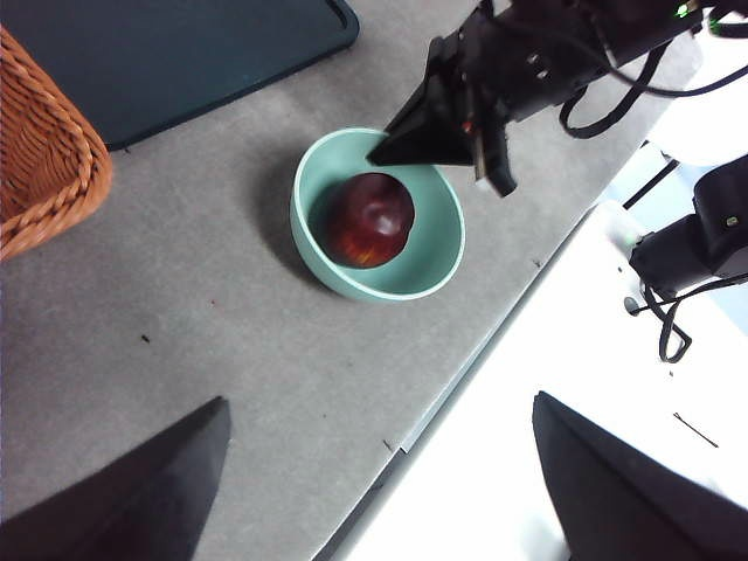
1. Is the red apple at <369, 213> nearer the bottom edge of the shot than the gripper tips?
no
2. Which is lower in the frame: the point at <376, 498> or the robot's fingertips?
the point at <376, 498>
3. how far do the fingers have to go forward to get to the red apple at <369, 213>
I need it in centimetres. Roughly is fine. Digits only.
22
